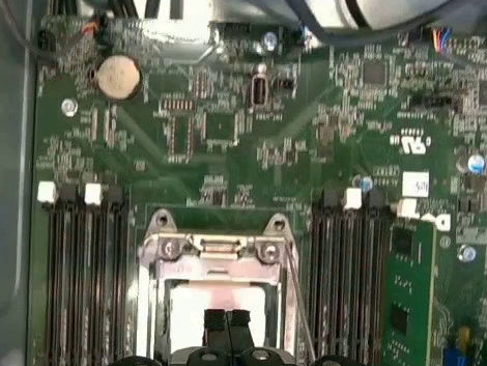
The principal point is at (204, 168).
pos of the coin battery relative to cam, x right, y down, z forward, in centimeters (-3.9, -4.2, 19.0)
